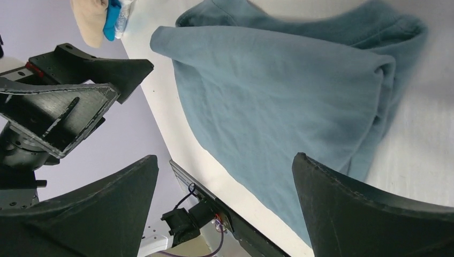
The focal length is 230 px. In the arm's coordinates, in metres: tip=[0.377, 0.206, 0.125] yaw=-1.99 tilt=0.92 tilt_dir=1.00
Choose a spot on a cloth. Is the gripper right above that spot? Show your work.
Cloth: at (290, 85)
Going straight down, the gripper lands at: (311, 102)
Gap right in the image ≈ -0.022 m
Gap up in the image ≈ 0.007 m
Image right, in the arm's axes = (cos(yaw), sin(yaw)) = (cos(-1.99), sin(-1.99)) = (-0.407, -0.913)
Image up, in the arm's axes = (-sin(yaw), cos(yaw)) = (0.913, -0.407)
Move = gap right × image right + gap up × image up = -0.022 × (-0.407, -0.913) + 0.007 × (0.913, -0.407) = (0.015, 0.017) m
Goal = tip + move = (0.377, 0.206) + (0.015, 0.017) = (0.392, 0.223) m
Distance to move = √(0.015² + 0.017²) = 0.023 m
Lined up (within 0.02 m)? 0.023 ≥ 0.02, so no
